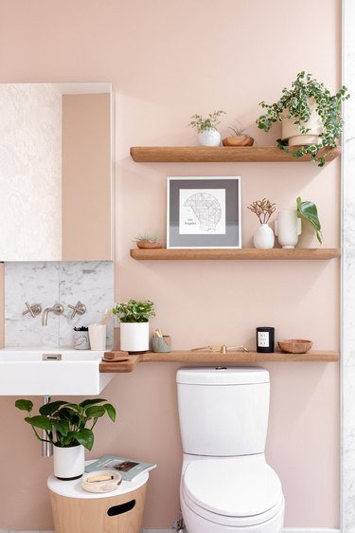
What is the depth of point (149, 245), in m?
2.34
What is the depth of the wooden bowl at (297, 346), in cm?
230.5
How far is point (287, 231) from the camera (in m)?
2.33
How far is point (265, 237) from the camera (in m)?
2.34
